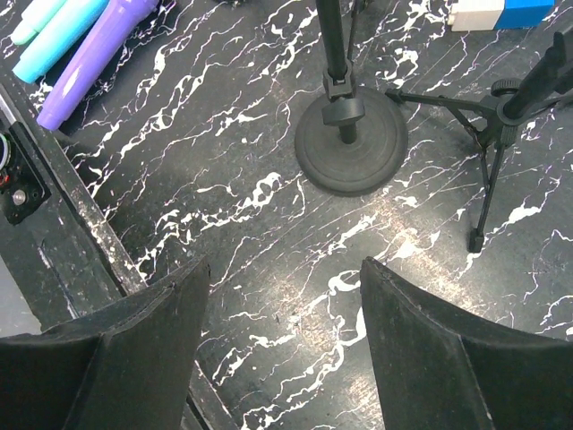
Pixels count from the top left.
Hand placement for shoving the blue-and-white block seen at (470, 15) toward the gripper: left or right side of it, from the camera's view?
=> right
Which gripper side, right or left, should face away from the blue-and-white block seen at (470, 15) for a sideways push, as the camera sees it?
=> left
